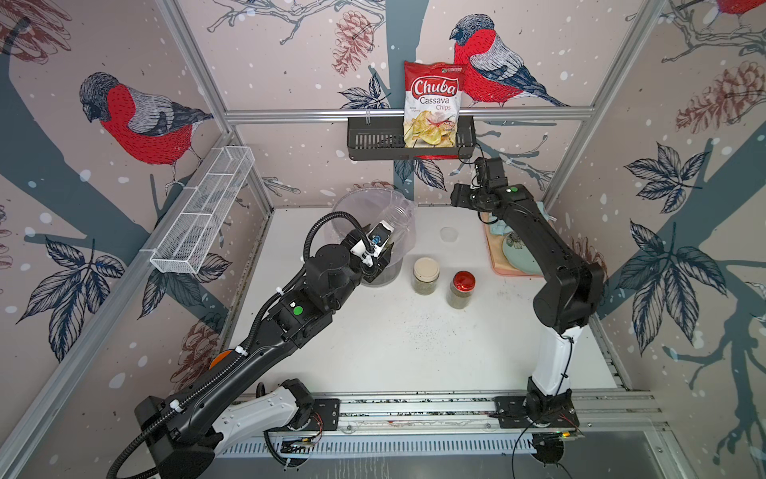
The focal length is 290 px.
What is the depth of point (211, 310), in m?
0.898
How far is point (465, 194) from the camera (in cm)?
82.4
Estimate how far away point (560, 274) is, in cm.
51.7
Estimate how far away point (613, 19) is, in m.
0.787
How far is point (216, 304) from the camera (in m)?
0.924
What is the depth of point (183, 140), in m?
0.806
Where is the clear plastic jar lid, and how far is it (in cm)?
(448, 234), 115.4 cm
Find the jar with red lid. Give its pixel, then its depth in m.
(462, 282), 0.855 m
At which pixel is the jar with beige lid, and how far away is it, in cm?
(425, 269), 91.0 cm
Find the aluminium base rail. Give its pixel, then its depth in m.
(360, 411), 0.762 m
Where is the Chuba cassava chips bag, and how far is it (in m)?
(433, 90), 0.858 m
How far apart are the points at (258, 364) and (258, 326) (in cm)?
5.5
